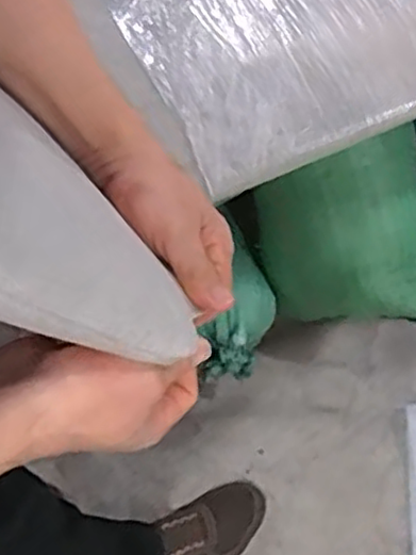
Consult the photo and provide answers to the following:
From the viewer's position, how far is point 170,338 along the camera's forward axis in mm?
400

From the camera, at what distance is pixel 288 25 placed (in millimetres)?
630

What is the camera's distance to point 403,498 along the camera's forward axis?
114.4 cm

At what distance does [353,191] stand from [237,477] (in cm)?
51.5

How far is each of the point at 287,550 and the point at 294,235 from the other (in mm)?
490

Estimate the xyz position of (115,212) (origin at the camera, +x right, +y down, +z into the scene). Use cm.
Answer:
(-5.7, -4.2, 45.7)

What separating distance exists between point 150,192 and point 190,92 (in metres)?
0.17

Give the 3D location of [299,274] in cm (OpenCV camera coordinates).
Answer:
(14.9, -0.6, 112.6)

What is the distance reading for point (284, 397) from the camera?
125.4cm

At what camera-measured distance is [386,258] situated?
3.510 feet

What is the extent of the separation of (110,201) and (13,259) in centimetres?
15.7

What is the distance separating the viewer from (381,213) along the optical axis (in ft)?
3.48

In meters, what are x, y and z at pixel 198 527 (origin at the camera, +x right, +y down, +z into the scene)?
(-0.008, 0.367, 1.105)

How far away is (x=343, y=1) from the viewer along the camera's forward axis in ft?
2.10

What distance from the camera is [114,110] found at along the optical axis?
471 millimetres

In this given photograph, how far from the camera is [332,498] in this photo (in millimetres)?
1174
